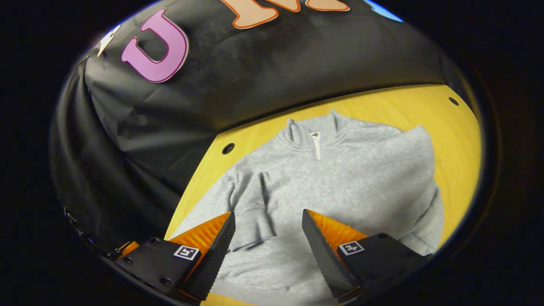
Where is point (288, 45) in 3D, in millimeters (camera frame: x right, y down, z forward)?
(50, -334, 293)

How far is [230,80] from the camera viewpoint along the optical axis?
1.257ft

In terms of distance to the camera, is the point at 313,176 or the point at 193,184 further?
the point at 193,184

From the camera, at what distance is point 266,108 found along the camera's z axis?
48.5 cm

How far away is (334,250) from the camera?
0.069m

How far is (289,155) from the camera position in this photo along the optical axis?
334 mm

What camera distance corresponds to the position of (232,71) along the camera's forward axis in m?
0.359

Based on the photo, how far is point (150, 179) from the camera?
0.602 m

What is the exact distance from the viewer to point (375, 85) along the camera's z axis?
1.143 ft

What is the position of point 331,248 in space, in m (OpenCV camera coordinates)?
(0.041, 0.072, 0.072)

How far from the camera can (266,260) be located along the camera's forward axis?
0.172m

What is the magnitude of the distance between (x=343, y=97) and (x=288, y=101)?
19.7 centimetres

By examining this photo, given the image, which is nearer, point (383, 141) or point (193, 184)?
point (383, 141)

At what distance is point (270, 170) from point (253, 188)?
0.226 feet

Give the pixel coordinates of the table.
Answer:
(455,136)

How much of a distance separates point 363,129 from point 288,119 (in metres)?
0.217

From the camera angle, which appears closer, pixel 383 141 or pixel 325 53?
pixel 383 141

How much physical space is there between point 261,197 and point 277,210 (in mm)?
42
